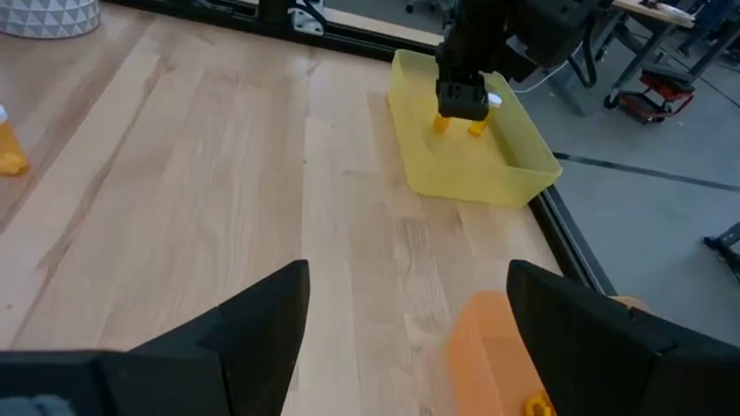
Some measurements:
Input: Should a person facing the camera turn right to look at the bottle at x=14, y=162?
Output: Yes
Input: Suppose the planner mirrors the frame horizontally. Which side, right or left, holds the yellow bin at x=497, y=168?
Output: Left
